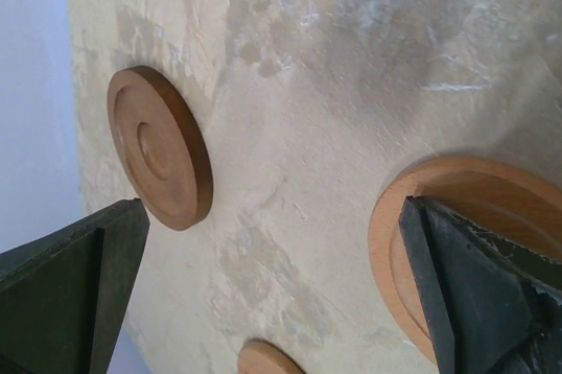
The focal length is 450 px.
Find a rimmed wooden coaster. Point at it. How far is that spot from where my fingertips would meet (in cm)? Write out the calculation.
Where the fingertips would meet: at (276, 206), depth ≈ 14.8 cm
Rimmed wooden coaster: at (156, 135), depth ≈ 28.3 cm
Forward = object depth - fingertip depth = 28.3 - 14.8 = 13.5 cm
Right of the fingertips ≈ -8.3 cm
Down from the fingertips ≈ -2.2 cm
Straight-line distance = √(forward² + right² + down²) = √(13.5² + (-8.3)² + (-2.2)²) = 16.0 cm
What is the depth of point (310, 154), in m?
0.192
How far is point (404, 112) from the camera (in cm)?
15.1
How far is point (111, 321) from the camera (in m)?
0.116
